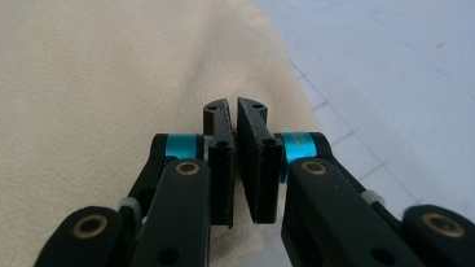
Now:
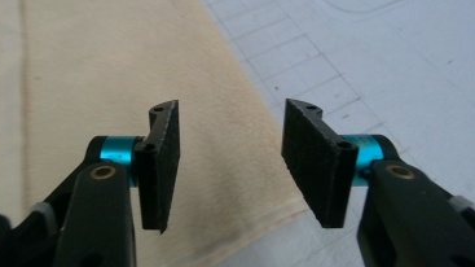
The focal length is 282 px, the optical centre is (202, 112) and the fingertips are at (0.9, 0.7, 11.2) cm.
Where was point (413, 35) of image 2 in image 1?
[393, 18]
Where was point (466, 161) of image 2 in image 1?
[462, 172]
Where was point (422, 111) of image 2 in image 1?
[404, 112]
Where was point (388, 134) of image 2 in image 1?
[361, 144]
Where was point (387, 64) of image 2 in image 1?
[361, 56]
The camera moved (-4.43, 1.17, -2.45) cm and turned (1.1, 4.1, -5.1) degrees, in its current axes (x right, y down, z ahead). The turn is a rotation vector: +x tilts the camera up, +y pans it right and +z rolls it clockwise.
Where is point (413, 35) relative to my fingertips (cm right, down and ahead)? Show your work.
Match in image 1: (393, 18)
Lens distortion: small
With the camera's turn undone = (393, 18) rotated by (-1.1, -4.1, 5.1) degrees = (371, 44)
Shift in x = 371 − 413 = -42 px
Pixels from centre = 371 − 202 = 169 px
Depth = (focal length × move right − pixels from centre × move ahead) / shift = (282 × (-4.43) − 169 × (-2.45)) / (-42) = (-1249.26 − (-414.05)) / (-42) = -835.21 / (-42) = 19.9 cm
Right of the camera = (x − centre x) × depth / focal length = (413 − 202) × 19.9 / 282 = 14.9 cm
Down from the camera = (y − centre y) × depth / focal length = (35 − 112) × 19.9 / 282 = -5.4 cm
Offset = (right, down, depth) − fingertips = (14.9, -5.4, 19.9) − (0.9, 0.7, 11.2) = (14.0, -6.1, 8.7) cm
Between the fingers? no
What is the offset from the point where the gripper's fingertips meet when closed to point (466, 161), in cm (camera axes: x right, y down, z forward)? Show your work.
Match in image 1: (462, 172)
Lens distortion: small
With the camera's turn undone = (462, 172) rotated by (-1.1, -4.1, 5.1) degrees = (422, 195)
Shift in x = 422 − 466 = -44 px
Pixels from centre = 422 − 202 = 220 px
Depth = (focal length × move right − pixels from centre × move ahead) / shift = (282 × (-4.43) − 220 × (-2.45)) / (-44) = (-1249.26 − (-539)) / (-44) = -710.26 / (-44) = 16.1 cm
Right of the camera = (x − centre x) × depth / focal length = (466 − 202) × 16.1 / 282 = 15.1 cm
Down from the camera = (y − centre y) × depth / focal length = (161 − 112) × 16.1 / 282 = 2.8 cm
Offset = (right, down, depth) − fingertips = (15.1, 2.8, 16.1) − (0.9, 0.7, 11.2) = (14.2, 2.1, 4.9) cm
Between the fingers? no
